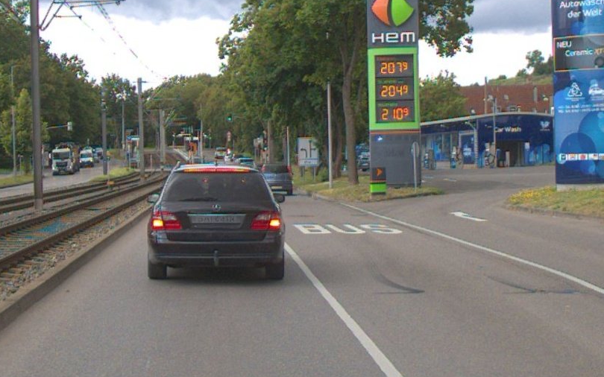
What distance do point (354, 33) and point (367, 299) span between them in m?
41.3

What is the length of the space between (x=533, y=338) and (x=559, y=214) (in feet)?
67.1

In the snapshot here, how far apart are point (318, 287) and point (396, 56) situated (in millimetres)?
34517

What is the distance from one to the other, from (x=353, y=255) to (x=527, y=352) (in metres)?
10.3

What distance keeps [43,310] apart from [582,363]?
580cm

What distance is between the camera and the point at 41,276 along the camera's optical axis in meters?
15.2

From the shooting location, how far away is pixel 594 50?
36.4 metres

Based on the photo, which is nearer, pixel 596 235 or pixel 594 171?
pixel 596 235

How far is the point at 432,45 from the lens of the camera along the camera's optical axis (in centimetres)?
5537

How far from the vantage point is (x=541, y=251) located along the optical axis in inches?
823

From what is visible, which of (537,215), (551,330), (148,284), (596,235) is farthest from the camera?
(537,215)

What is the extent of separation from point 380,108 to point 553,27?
13.0 metres

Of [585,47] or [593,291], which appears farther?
[585,47]

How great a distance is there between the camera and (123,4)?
3651 cm

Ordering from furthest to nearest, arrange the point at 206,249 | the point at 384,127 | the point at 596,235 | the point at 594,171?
the point at 384,127
the point at 594,171
the point at 596,235
the point at 206,249

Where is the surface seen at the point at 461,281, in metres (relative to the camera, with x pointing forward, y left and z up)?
(16.09, -2.11, -1.17)

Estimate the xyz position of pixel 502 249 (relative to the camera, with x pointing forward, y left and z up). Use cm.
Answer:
(2133, -352, -103)

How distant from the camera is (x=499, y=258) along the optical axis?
1981 cm

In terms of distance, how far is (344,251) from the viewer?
70.7 feet

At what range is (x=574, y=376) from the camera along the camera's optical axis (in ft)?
29.3

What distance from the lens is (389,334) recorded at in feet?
36.1

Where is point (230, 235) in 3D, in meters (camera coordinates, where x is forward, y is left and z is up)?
(14.32, 0.85, -0.54)
